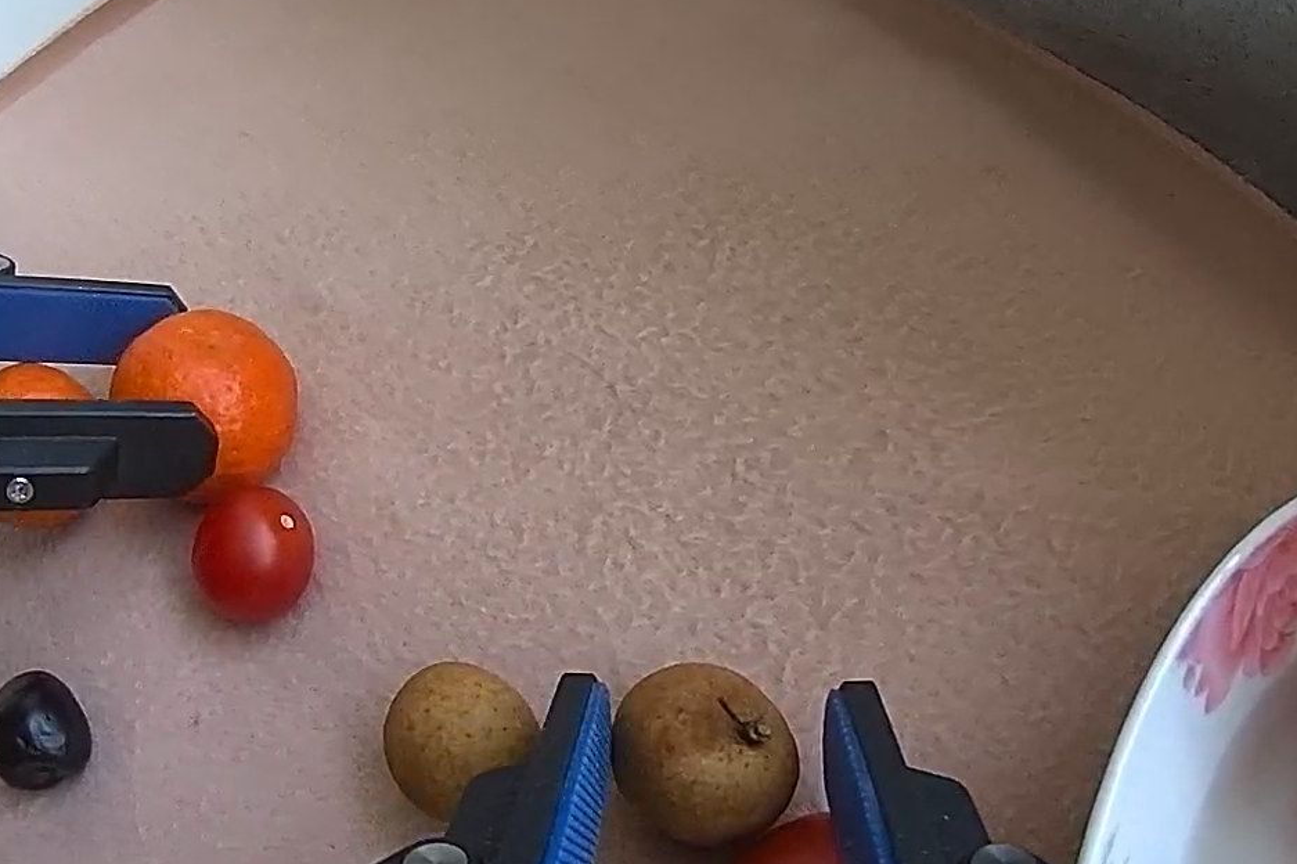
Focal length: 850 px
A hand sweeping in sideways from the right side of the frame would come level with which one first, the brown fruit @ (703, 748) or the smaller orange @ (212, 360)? The brown fruit
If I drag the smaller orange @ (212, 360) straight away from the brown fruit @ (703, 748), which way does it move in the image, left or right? Left
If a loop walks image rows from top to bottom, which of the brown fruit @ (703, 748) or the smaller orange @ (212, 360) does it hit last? The brown fruit
